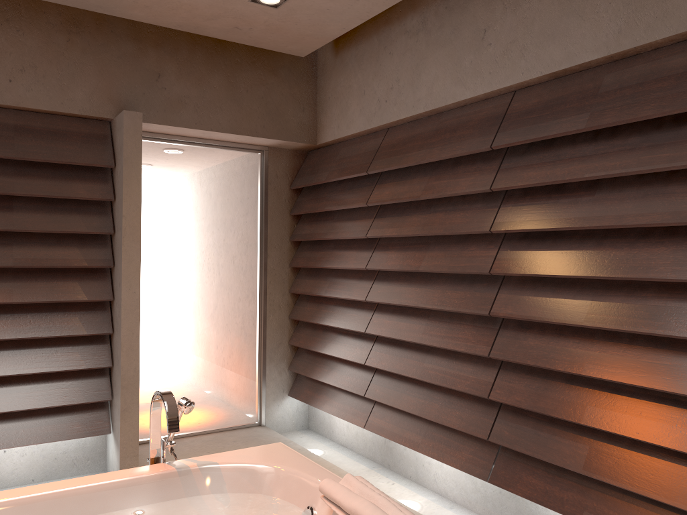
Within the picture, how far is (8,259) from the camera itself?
3109 mm

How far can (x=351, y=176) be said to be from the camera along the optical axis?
3662mm

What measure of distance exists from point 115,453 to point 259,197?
191cm

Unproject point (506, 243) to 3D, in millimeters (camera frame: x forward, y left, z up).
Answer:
(2708, -744, 63)

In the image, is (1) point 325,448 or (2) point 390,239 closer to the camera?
(2) point 390,239

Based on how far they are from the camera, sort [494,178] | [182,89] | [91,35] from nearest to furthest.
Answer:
[494,178]
[91,35]
[182,89]

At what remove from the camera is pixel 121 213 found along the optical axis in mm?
3269

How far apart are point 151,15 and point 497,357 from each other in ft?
8.23

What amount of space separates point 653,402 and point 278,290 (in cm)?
271

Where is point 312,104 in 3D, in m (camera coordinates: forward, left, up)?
(4.16, 0.22, 1.07)

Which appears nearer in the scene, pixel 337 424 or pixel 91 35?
pixel 91 35

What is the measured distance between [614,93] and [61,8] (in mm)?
2891

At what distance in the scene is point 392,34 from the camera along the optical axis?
11.3ft

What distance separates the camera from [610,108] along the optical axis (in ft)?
7.33

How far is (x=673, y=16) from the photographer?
2.08 metres

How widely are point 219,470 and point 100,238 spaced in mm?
1907

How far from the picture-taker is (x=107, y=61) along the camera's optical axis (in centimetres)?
343

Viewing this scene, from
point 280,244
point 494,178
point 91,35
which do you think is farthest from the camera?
point 280,244

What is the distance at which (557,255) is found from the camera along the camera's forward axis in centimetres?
244

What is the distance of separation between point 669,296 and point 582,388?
0.52 metres

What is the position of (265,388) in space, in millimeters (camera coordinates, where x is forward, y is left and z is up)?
(4257, 559, -938)

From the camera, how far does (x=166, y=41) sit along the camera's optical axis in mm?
3609
